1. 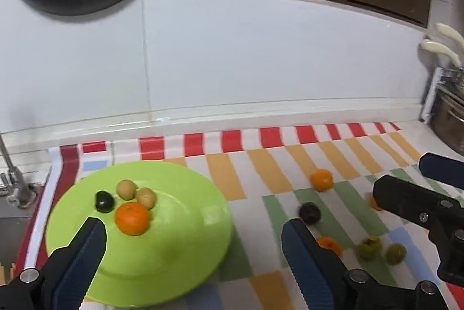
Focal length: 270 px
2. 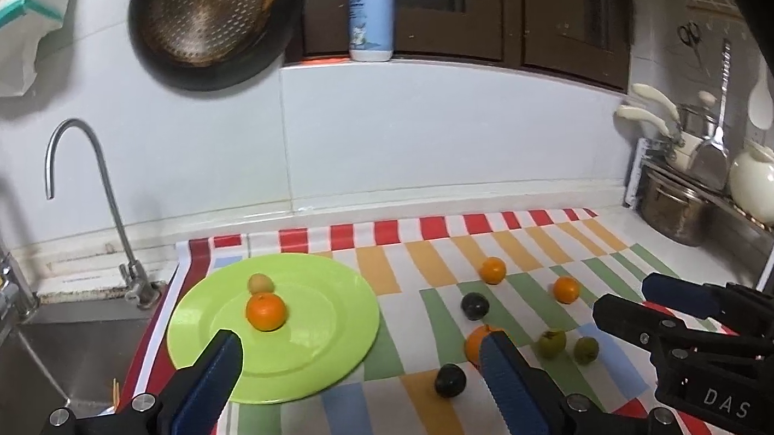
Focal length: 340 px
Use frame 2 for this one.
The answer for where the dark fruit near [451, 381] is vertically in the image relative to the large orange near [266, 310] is down.
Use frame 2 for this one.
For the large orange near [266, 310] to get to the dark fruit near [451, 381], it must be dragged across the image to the right.
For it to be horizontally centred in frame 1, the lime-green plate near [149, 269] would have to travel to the right.
